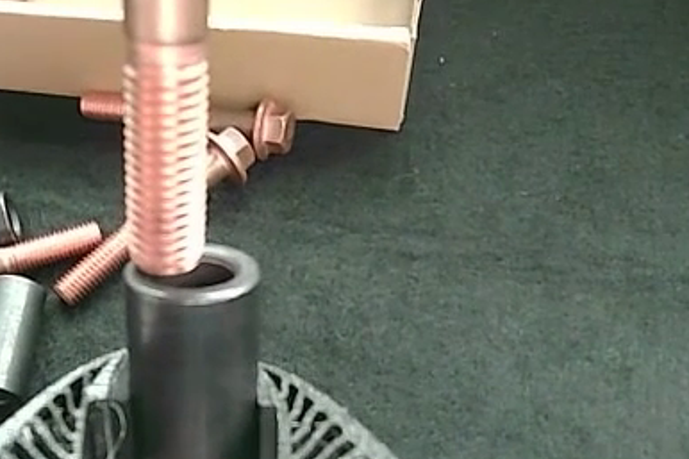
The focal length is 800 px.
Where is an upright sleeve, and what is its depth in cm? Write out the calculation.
Pixel: (195, 399)
Opposite edges: (128, 379), (255, 381)
Apparent size = sqrt((255 - 128)**2 + (381 - 379)**2) = 127 px
Actual size ~ 1.9 cm
Distance = focal length * actual size / apparent size = 800 * 1.9 / 127 = 12.0 cm
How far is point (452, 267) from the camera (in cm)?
24.1
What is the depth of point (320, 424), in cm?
11.3
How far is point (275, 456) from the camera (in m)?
0.110
